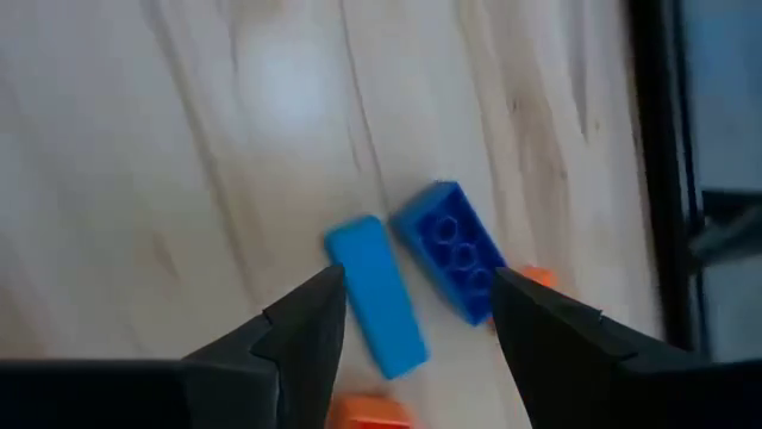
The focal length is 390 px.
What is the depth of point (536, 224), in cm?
21.8
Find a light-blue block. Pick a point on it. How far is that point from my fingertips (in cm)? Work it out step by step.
Where the fingertips would meet: pixel (423, 284), depth ≈ 10.9 cm
Light-blue block: pixel (375, 311), depth ≈ 17.5 cm
Forward = object depth − fingertip depth = 17.5 − 10.9 = 6.6 cm
Right of the fingertips ≈ -1.5 cm
Down from the fingertips ≈ 2.4 cm
Total distance = √(forward² + right² + down²) = √(6.6² + (-1.5)² + 2.4²) = 7.2 cm
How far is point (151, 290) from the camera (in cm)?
15.3
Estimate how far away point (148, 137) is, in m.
0.147
